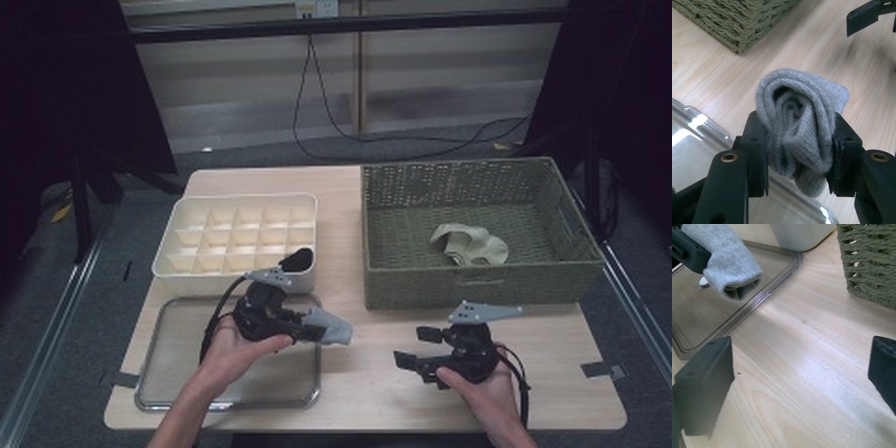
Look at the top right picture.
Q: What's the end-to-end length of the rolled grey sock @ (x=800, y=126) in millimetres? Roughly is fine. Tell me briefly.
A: 46 millimetres or so.
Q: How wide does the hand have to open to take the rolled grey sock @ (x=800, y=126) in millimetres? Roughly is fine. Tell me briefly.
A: I'd put it at 30 millimetres.
